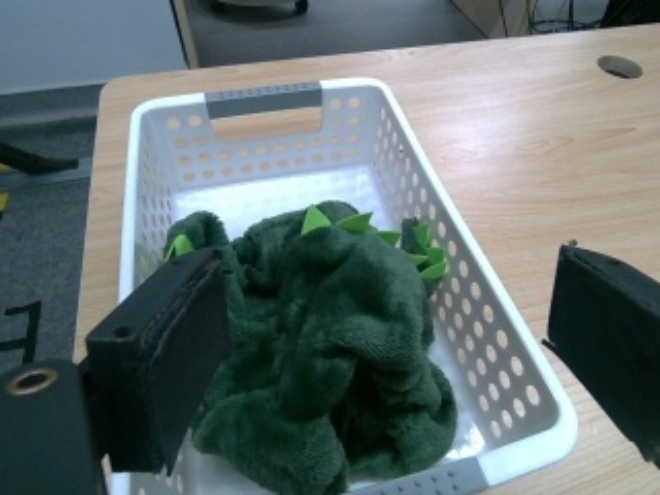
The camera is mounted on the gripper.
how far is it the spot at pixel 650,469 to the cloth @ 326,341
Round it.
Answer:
20 cm
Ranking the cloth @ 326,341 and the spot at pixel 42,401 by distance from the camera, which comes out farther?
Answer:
The cloth @ 326,341
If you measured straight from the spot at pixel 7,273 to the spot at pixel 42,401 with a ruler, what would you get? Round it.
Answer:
115 cm
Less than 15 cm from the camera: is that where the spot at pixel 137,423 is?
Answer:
Yes
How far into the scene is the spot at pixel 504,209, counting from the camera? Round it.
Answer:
34 cm
